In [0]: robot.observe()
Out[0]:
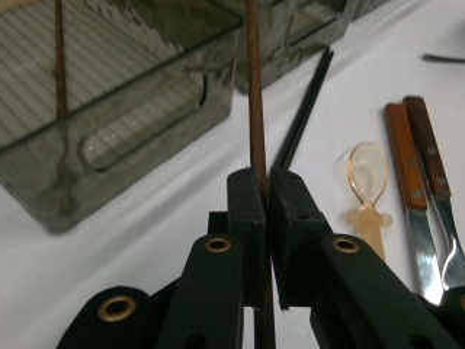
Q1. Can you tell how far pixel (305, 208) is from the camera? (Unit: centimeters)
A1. 8.2 cm.

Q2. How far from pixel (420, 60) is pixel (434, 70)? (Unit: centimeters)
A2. 1.8 cm.

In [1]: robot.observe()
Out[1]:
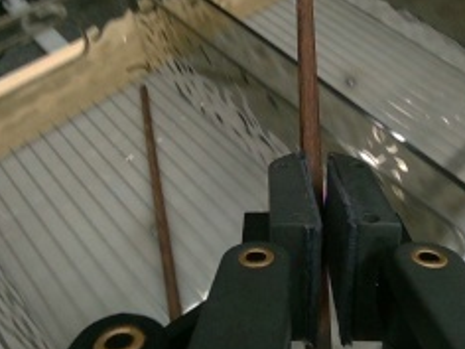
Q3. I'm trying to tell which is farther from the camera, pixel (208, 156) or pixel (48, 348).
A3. Pixel (208, 156).

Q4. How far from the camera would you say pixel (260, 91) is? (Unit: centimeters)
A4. 22.0 cm.

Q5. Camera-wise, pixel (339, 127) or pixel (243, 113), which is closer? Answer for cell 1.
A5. Pixel (339, 127).

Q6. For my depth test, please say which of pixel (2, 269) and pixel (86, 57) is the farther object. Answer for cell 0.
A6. Pixel (86, 57).

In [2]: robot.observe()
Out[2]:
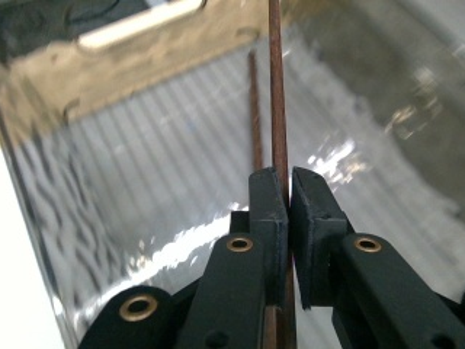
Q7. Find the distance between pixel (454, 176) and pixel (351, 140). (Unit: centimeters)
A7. 6.5 cm.

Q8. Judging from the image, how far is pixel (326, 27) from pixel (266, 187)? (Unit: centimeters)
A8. 19.2 cm.

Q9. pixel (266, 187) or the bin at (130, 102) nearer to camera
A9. Pixel (266, 187).

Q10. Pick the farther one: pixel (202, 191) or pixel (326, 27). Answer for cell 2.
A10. Pixel (326, 27).

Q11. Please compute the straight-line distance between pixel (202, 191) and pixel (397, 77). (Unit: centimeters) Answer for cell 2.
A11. 14.9 cm.

